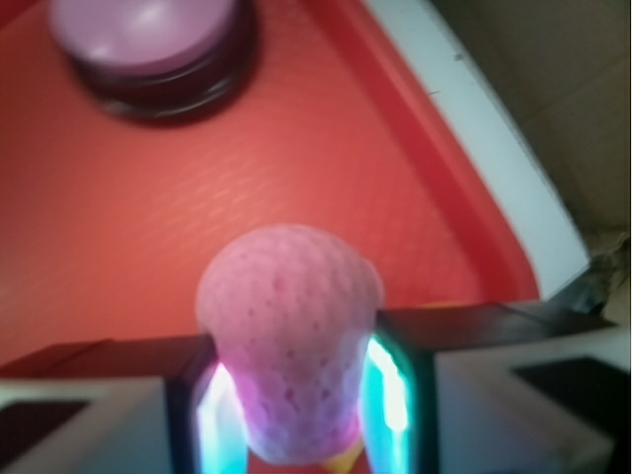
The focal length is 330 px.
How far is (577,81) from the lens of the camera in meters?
0.13

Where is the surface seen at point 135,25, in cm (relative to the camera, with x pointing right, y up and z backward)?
(-5.8, 7.6, -10.8)

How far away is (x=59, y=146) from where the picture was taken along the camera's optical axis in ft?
0.46

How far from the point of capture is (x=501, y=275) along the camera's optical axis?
13.5cm

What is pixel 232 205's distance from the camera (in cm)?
14.1

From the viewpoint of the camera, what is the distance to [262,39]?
5.79 inches

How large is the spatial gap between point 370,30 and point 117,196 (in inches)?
5.11

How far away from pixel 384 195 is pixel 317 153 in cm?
3.5

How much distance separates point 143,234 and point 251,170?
0.05 meters

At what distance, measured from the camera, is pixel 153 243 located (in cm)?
13.8

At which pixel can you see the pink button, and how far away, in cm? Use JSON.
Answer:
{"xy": [149, 35], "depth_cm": 10.9}

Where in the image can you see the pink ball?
(287, 336)

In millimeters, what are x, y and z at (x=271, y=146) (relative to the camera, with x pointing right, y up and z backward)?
(-13, 42, -144)

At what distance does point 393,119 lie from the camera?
5.65 inches

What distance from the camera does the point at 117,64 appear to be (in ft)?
0.37
